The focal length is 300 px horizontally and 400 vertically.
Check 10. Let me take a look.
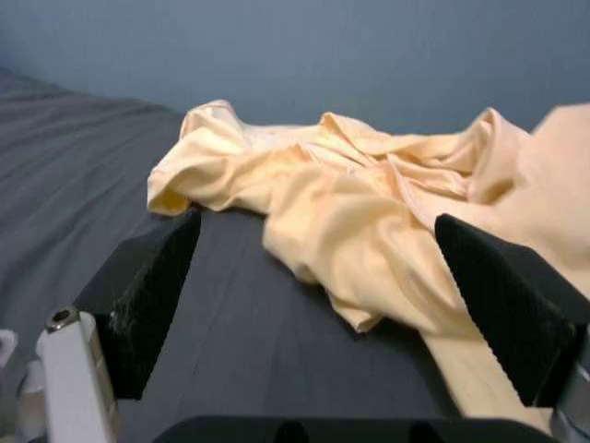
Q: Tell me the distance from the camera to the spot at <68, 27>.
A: 74.1 cm
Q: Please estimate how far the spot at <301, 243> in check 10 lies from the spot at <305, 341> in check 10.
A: 7.6 cm
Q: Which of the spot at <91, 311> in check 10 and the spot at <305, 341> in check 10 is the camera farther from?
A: The spot at <305, 341> in check 10
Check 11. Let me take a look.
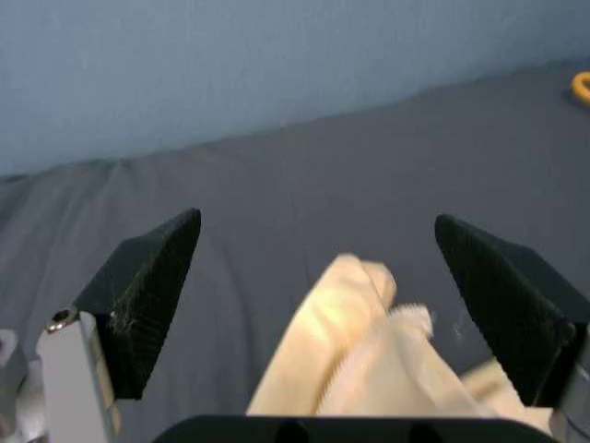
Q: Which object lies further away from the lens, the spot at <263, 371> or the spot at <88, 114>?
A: The spot at <88, 114>
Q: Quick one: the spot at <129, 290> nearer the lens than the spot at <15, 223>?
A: Yes
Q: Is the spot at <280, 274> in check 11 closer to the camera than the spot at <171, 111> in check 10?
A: Yes
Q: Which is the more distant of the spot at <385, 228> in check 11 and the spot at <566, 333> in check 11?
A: The spot at <385, 228> in check 11
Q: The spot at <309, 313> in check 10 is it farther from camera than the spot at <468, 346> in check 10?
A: Yes
